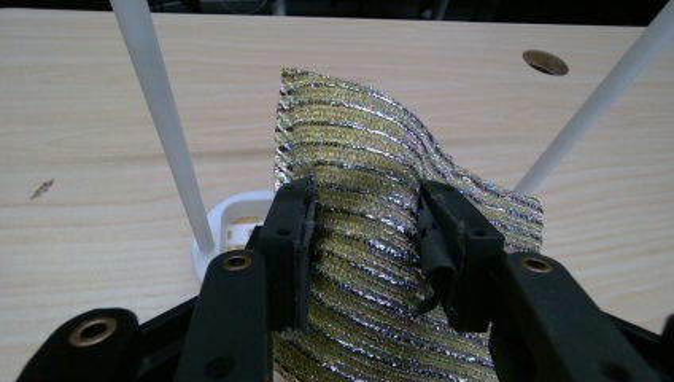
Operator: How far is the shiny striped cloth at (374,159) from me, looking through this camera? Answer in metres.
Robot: roughly 0.10 metres
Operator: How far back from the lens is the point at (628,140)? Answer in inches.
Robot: roughly 12 inches
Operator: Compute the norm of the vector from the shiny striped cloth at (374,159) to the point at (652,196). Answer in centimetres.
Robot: roughly 28 centimetres
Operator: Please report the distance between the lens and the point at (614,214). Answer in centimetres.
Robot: roughly 25 centimetres
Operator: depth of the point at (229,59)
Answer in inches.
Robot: roughly 12 inches
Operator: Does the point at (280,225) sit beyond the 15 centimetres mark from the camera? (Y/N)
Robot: N
